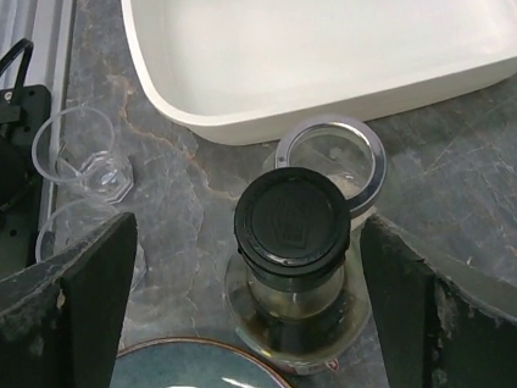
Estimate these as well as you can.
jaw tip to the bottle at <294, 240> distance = 1.1 inches.
